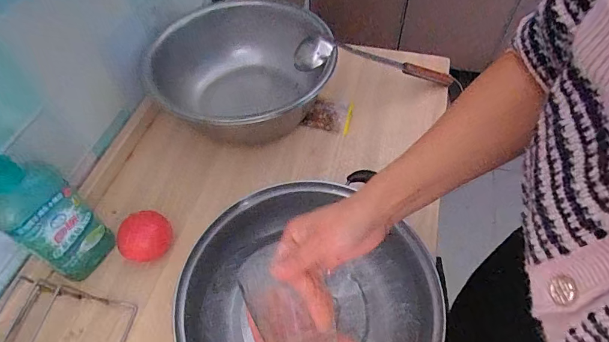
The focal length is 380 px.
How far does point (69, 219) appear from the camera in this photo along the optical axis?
0.42 metres

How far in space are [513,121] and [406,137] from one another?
31.9cm

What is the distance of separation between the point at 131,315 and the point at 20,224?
0.16 meters

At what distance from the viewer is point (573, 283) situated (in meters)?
0.22

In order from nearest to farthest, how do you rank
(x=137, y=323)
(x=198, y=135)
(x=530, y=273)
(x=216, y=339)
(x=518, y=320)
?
(x=530, y=273) < (x=216, y=339) < (x=137, y=323) < (x=518, y=320) < (x=198, y=135)

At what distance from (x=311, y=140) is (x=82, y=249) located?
347 mm

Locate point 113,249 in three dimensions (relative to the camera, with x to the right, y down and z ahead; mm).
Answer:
(-250, 103, 495)

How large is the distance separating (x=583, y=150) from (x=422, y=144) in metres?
0.14

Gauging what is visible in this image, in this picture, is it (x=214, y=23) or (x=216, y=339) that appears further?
(x=214, y=23)

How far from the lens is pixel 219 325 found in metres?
0.42

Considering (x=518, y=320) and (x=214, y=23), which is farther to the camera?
(x=214, y=23)

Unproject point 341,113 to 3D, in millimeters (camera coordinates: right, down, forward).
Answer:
(62, -96, 632)

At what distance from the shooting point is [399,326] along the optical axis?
41.3 cm

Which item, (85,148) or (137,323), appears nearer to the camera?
(137,323)

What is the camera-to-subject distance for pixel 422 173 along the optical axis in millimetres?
326

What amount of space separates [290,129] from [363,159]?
0.13m

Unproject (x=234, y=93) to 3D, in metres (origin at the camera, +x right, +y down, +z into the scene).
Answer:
(-0.132, -0.145, 0.713)

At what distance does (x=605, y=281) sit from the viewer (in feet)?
0.68

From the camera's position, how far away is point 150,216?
0.48m

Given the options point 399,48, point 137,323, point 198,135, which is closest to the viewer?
point 137,323

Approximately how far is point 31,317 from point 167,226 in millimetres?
179

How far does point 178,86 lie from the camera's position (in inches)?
26.10

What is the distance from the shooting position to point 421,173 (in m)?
0.33
